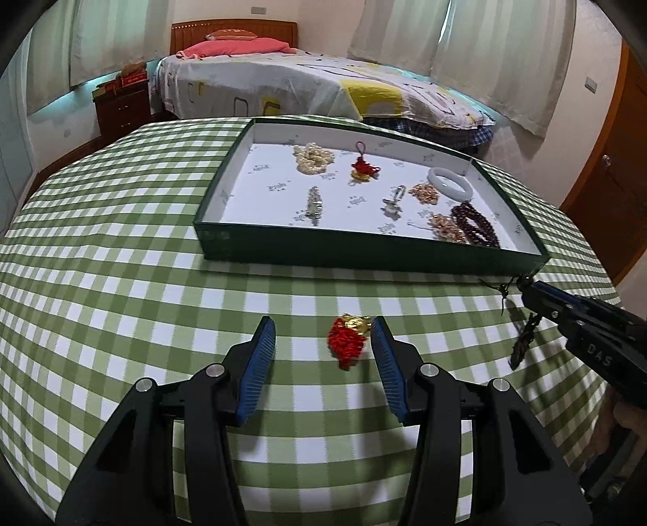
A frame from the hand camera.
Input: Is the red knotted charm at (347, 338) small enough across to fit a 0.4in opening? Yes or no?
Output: no
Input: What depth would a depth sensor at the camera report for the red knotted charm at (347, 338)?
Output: 5.1in
